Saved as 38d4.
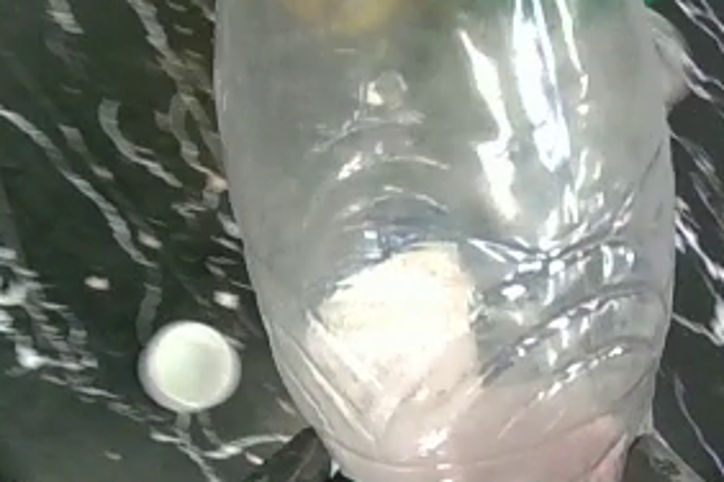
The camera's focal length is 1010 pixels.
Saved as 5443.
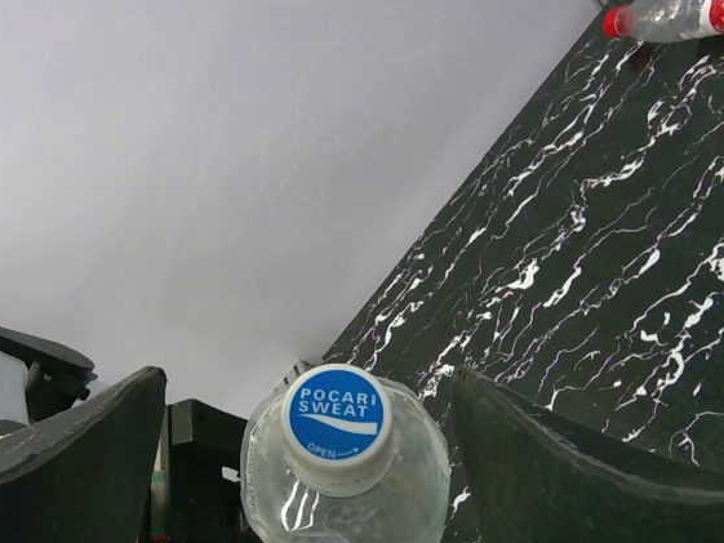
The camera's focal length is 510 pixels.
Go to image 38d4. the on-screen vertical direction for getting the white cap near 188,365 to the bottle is up
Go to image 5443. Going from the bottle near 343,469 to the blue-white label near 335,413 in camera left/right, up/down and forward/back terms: 2 millimeters to the left, 14 millimeters up and 3 millimeters forward.
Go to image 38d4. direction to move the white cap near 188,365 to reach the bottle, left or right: right
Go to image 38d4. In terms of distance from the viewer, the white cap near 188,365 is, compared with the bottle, farther.
